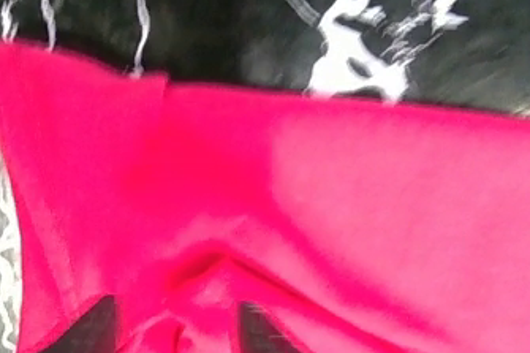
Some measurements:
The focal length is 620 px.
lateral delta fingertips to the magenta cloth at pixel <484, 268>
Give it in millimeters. I'd say 97 mm to the right.
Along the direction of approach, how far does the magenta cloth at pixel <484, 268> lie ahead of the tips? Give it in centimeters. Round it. That'd be 4 cm.
